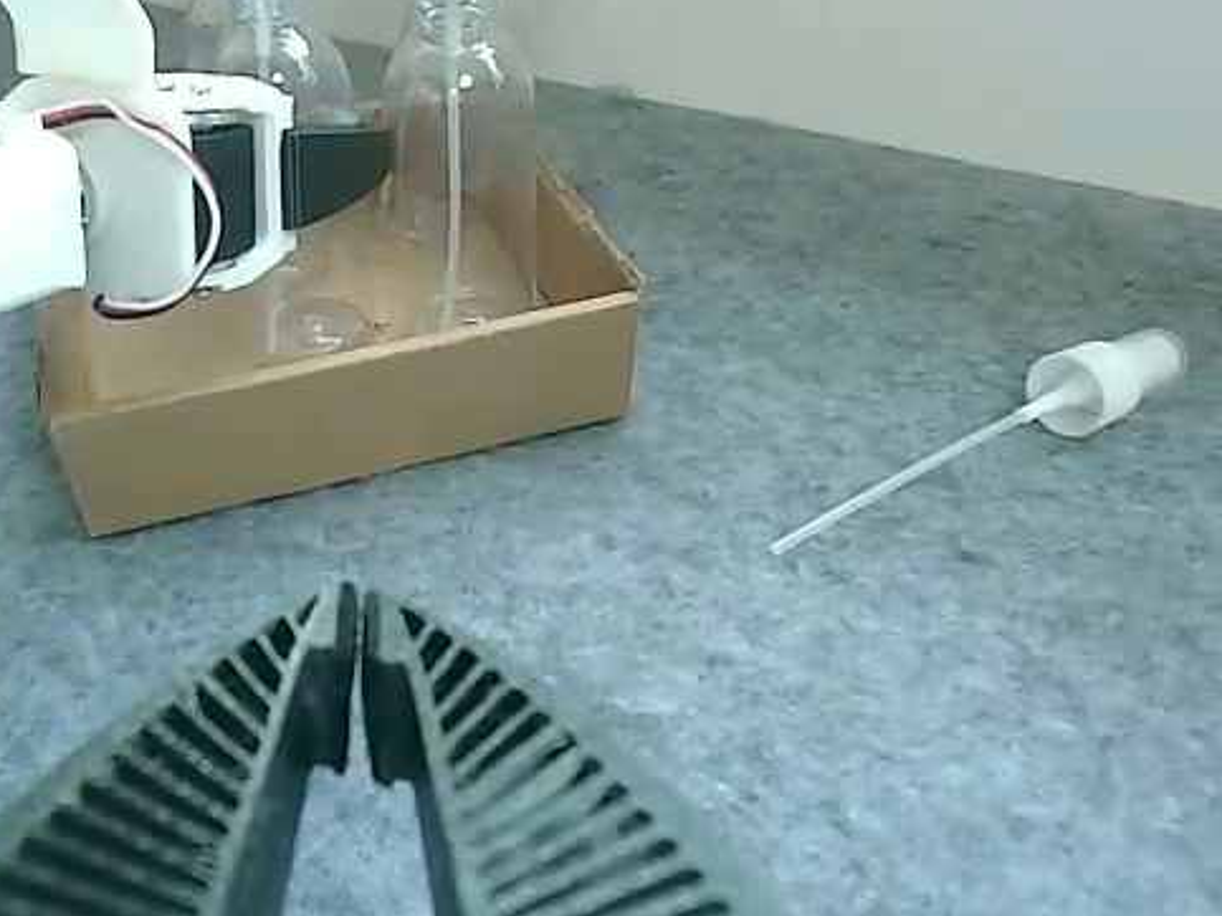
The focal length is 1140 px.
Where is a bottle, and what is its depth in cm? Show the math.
Position in the image: (461, 191)
Edges: (388, 69), (529, 72)
Size in pixels = √((529 - 388)² + (72 - 69)²) = 141 px
Real size ≈ 3.9 cm
Distance = focal length × real size / size in pixels = 1140 × 3.9 / 141 = 31.5 cm
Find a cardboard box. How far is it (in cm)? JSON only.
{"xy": [170, 418], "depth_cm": 27.6}
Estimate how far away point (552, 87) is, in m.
0.51
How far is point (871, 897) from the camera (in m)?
0.21
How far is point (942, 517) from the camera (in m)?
0.29
